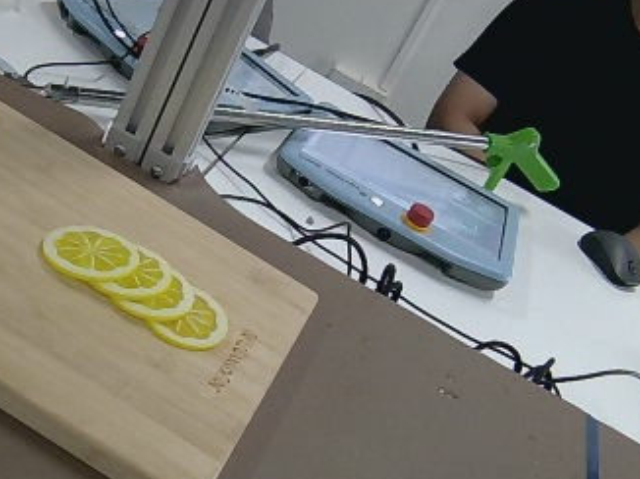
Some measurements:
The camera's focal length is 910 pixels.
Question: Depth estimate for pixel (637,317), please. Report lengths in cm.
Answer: Looks like 119.5 centimeters.

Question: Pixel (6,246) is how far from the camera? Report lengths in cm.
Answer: Pixel (6,246) sits about 52.7 centimeters away.

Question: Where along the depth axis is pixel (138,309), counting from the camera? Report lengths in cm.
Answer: It's roughly 52.8 centimeters from the lens.

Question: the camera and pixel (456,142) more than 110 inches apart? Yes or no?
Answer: No

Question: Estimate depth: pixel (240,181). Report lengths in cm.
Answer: Its depth is about 99.2 centimeters.

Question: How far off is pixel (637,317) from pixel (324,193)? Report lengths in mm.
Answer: Roughly 457 millimeters in a straight line.

